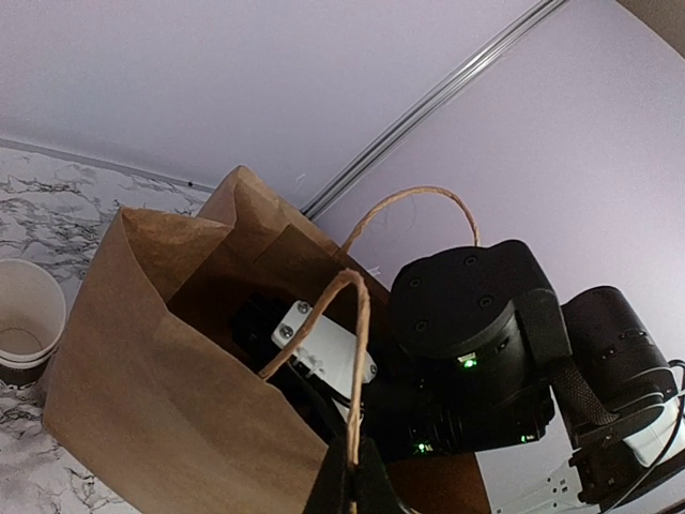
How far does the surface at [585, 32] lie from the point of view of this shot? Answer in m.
approx. 0.57 metres
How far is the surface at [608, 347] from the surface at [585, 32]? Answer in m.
approx. 0.80 metres
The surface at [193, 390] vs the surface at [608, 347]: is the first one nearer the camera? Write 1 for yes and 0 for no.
1
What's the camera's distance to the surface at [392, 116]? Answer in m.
approx. 0.78 metres
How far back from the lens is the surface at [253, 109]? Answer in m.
approx. 0.60 metres
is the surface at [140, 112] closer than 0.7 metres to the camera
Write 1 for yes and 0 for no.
1
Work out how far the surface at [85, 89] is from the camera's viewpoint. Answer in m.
approx. 0.40 metres
